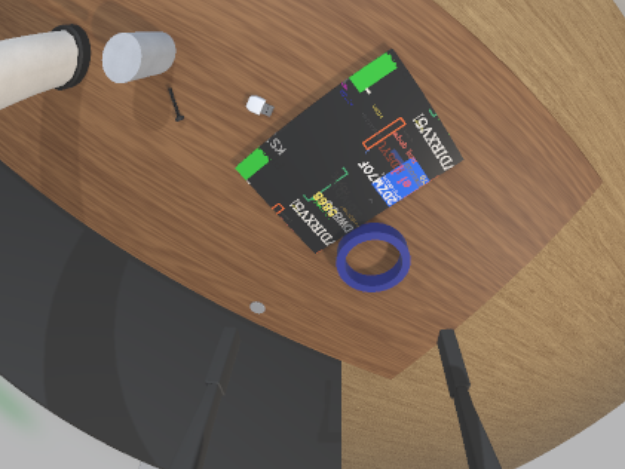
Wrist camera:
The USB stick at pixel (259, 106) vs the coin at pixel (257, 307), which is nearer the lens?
The USB stick
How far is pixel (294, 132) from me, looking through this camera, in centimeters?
36.7 cm
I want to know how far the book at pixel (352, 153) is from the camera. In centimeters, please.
37.4 cm
